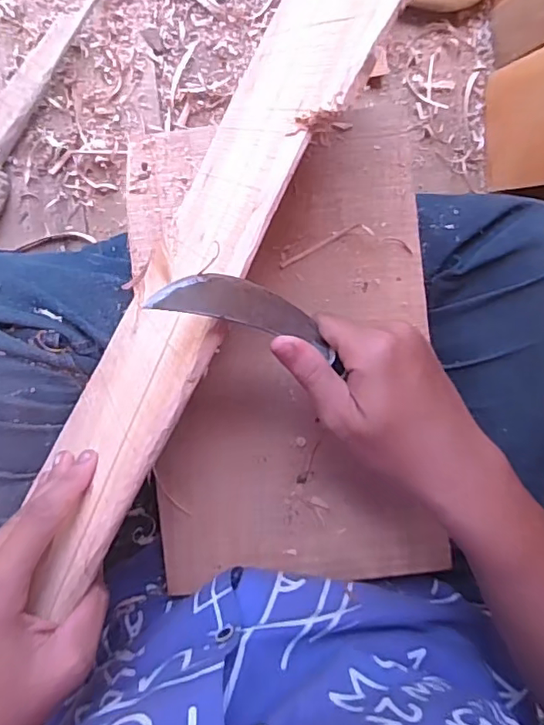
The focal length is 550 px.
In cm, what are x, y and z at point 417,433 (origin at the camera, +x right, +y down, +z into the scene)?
(7.4, 3.5, 29.0)

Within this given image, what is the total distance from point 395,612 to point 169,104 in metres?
0.48

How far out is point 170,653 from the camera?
0.33m

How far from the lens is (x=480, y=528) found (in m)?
0.30

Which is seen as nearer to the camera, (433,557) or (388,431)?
(388,431)

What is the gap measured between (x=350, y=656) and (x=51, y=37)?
550 mm

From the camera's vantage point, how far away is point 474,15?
533 millimetres

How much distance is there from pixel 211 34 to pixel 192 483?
42.5cm

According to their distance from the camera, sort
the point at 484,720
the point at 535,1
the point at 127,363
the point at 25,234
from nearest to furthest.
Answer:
1. the point at 484,720
2. the point at 127,363
3. the point at 535,1
4. the point at 25,234

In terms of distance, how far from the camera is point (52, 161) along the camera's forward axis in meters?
0.53

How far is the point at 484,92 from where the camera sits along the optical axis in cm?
54.9

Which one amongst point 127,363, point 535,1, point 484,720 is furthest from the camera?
point 535,1

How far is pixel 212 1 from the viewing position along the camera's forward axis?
1.674ft

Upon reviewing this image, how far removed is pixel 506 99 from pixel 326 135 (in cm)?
25.7

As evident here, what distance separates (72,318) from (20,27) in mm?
329

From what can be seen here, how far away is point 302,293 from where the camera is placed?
0.39m

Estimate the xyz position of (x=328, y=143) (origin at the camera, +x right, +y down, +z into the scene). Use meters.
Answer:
(0.039, -0.151, 0.369)

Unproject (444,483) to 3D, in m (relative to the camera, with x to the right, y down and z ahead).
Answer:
(0.089, 0.061, 0.295)

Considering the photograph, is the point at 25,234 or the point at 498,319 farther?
the point at 25,234

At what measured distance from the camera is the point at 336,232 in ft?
1.24

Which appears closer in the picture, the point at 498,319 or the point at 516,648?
the point at 516,648

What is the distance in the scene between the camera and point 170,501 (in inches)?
15.88

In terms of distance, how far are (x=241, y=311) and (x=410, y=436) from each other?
10.8 cm
